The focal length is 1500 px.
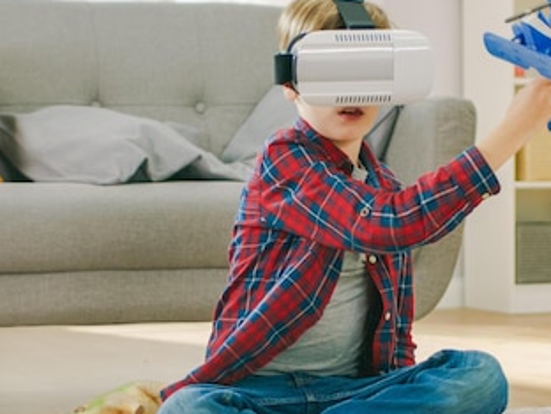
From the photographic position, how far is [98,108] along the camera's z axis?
2.88m

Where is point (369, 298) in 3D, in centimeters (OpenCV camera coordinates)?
(12, 12, 191)

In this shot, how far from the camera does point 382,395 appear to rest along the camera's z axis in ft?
5.99

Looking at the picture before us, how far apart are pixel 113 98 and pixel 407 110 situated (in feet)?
2.21

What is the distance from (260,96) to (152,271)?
2.15ft

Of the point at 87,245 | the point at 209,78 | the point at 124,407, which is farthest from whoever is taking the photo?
the point at 209,78

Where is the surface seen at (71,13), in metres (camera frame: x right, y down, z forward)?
(-0.41, -0.38, 3.01)

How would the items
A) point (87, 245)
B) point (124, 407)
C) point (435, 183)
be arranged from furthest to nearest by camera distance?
point (87, 245)
point (124, 407)
point (435, 183)

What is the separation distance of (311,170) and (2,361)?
1720mm

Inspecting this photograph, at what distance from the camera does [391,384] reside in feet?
6.12

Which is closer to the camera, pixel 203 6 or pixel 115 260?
pixel 115 260

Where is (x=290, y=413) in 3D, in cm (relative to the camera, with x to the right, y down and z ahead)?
(2, 25, 185)

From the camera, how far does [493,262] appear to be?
446 cm

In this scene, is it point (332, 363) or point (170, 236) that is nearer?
point (332, 363)

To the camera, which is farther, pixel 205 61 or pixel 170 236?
pixel 205 61

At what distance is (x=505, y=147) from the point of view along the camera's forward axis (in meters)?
1.56

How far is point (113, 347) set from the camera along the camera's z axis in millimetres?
3578

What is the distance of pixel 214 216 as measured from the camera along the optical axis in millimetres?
2481

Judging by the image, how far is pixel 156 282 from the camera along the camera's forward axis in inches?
97.8

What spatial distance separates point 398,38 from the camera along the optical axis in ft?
4.38

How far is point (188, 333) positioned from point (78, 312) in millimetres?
1469

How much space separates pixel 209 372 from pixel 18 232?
2.19 ft

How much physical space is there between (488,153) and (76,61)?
1.53m
